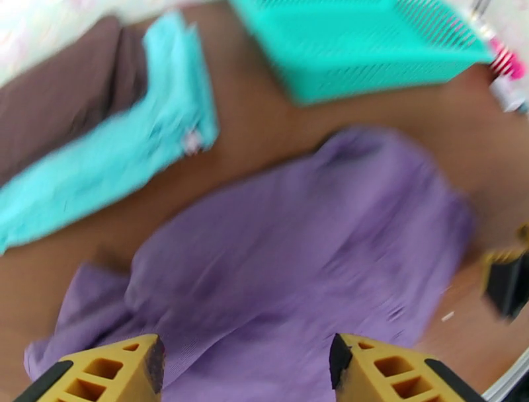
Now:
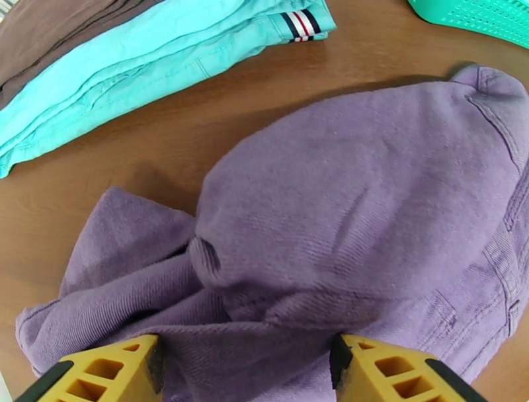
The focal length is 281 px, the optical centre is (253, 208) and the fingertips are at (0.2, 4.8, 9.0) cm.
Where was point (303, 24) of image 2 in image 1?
[195, 139]
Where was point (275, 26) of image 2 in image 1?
[175, 144]
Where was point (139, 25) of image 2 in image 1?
[88, 148]
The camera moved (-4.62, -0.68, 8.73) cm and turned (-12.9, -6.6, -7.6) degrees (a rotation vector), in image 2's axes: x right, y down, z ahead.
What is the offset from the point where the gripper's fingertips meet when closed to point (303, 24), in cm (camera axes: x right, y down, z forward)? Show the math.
Match in image 1: (195, 139)
Lens distortion: too large to triangulate
Estimated depth ≈ 14.3 cm
Right of the camera ≈ 3.2 cm
Down from the camera ≈ -11.5 cm
From the fingertips = (right, down, depth) − fingertips = (3.2, -11.5, 14.3) − (0.2, 4.8, 9.0) = (3.0, -16.3, 5.3) cm
Is that point where the fingertips would close? no
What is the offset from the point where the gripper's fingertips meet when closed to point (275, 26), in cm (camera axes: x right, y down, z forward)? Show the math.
Match in image 1: (175, 144)
Lens distortion: too large to triangulate
Estimated depth ≈ 14.5 cm
Right of the camera ≈ 1.4 cm
Down from the camera ≈ -11.4 cm
From the fingertips = (right, down, depth) − fingertips = (1.4, -11.4, 14.5) − (0.2, 4.8, 9.0) = (1.2, -16.2, 5.5) cm
Is that point where the fingertips would close? no
